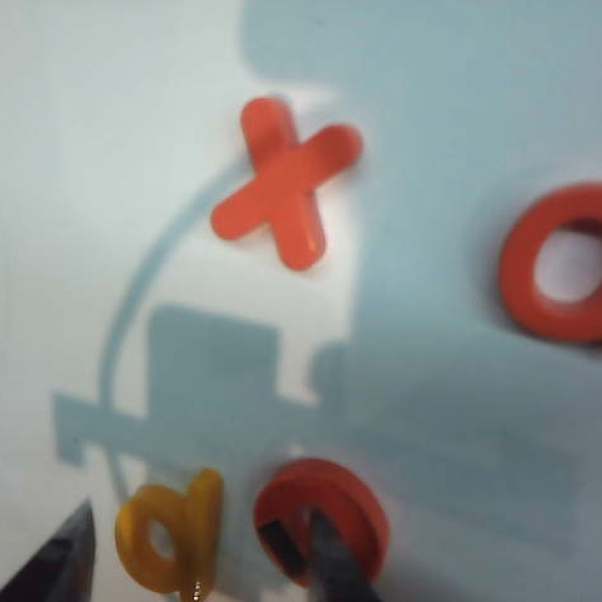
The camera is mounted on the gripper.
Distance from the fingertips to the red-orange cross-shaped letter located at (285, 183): 5.7 cm.
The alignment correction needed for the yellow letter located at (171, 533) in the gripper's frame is 0.8 cm left and 2.5 cm down.
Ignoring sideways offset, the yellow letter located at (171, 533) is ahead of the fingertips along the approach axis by 1.6 cm.
